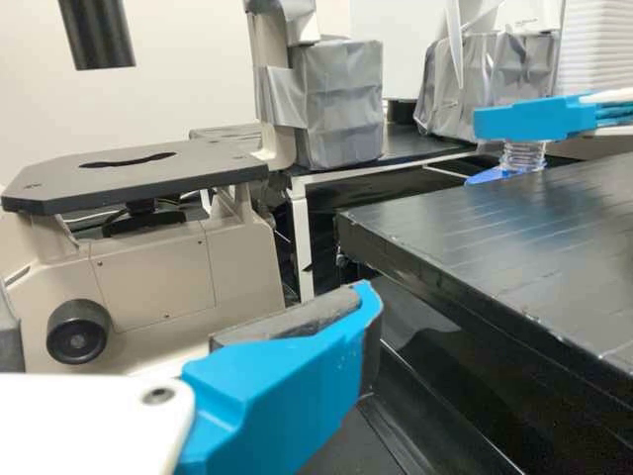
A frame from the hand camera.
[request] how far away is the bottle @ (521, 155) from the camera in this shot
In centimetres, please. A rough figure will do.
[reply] around 37 cm
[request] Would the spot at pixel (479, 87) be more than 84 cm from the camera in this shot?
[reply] no
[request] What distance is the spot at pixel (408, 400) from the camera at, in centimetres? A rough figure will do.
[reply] around 31 cm
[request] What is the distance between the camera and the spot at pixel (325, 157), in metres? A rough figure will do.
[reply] around 0.41 m
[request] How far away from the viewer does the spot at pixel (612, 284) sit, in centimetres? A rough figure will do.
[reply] around 17 cm
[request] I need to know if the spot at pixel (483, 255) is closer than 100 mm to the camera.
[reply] no
